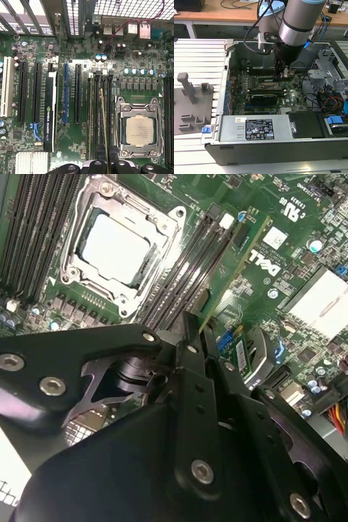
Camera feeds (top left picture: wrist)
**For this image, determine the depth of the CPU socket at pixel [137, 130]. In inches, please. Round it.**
About 9 inches

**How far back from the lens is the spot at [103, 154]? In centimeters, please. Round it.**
About 13 centimeters

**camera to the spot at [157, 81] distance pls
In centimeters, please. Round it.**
About 25 centimeters

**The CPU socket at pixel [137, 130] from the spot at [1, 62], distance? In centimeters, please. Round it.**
About 22 centimeters

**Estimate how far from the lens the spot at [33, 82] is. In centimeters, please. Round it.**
About 25 centimeters

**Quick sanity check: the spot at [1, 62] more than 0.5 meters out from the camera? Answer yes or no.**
No

